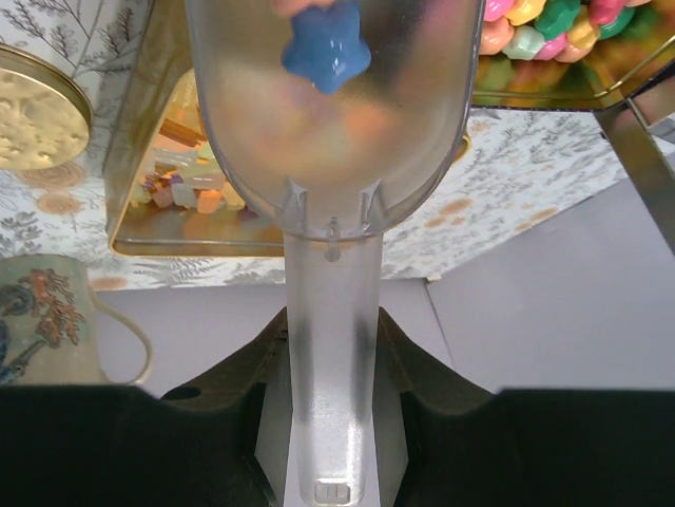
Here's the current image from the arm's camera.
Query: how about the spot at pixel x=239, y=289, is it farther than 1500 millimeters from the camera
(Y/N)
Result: N.
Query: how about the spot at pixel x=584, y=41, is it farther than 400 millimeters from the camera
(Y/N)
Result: N.
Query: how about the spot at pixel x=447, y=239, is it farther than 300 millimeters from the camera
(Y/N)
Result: Y.
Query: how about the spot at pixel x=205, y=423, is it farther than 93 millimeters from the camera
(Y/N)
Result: N.
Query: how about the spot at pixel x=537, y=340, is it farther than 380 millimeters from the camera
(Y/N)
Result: Y.
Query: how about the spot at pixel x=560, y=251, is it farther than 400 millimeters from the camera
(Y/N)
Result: Y.
